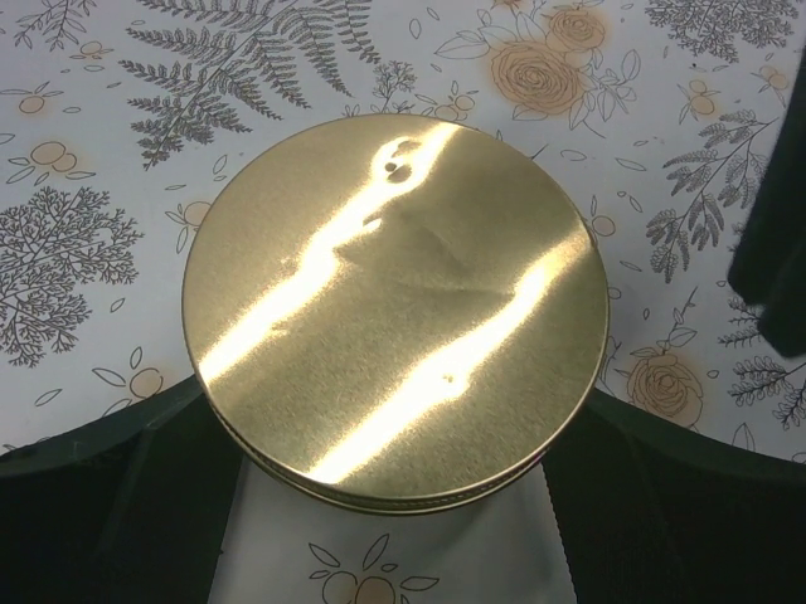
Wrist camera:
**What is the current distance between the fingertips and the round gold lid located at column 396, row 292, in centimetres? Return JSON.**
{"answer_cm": 6.3}

